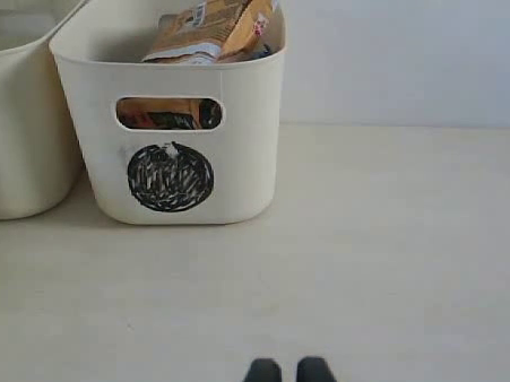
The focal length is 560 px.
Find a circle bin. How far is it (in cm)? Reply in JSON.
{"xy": [235, 148], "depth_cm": 43.6}
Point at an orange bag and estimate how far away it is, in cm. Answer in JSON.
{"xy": [207, 27], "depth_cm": 49.7}
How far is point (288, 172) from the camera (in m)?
0.57
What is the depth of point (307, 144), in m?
0.63
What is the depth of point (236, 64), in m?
0.39
